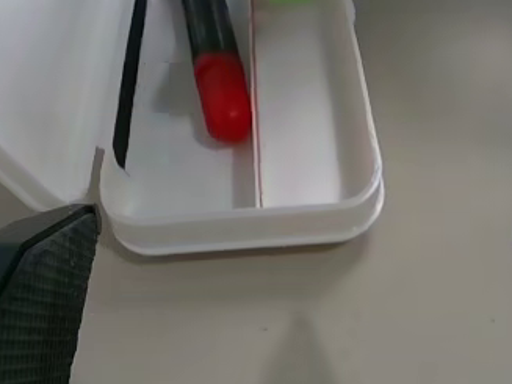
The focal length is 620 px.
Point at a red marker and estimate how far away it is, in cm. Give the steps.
Location: (207, 33)
Endpoints: (190, 41), (233, 33)
Size in pixels = sqrt((233 - 190)^2 + (41 - 33)^2) = 44 px
True size: about 1.6 cm
Depth = focal length * true size / size in pixels = 620 * 1.6 / 44 = 22.5 cm
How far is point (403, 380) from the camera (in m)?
0.16
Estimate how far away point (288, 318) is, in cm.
17.8
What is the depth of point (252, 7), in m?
0.25
